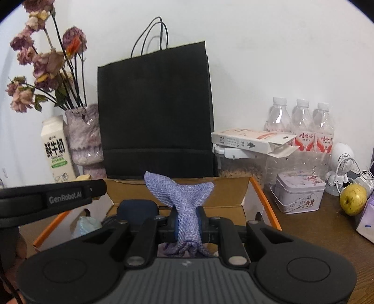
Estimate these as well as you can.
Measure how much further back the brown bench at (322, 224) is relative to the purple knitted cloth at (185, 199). From the camera, the brown bench at (322, 224) is more distant than the purple knitted cloth at (185, 199) by 4.9 in.
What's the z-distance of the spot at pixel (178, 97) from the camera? The distance between the lens and the spot at pixel (178, 97) is 11.6 in.
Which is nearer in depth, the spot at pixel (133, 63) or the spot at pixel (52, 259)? For the spot at pixel (133, 63) versus the spot at pixel (52, 259), closer to the camera is the spot at pixel (52, 259).
